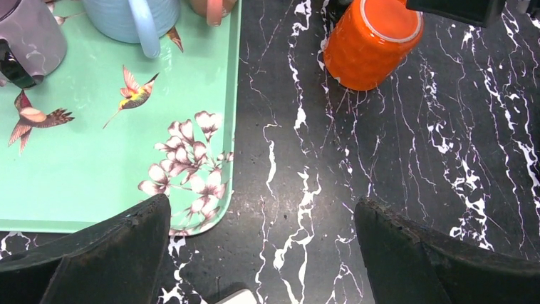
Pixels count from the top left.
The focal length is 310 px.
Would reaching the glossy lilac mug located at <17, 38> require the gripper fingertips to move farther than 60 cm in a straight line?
no

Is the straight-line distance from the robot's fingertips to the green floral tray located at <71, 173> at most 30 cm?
yes

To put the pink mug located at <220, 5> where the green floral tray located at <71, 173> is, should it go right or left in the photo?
left

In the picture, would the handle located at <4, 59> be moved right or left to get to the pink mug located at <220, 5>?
right

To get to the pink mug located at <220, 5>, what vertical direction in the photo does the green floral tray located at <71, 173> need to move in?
up

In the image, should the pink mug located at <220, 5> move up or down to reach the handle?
down

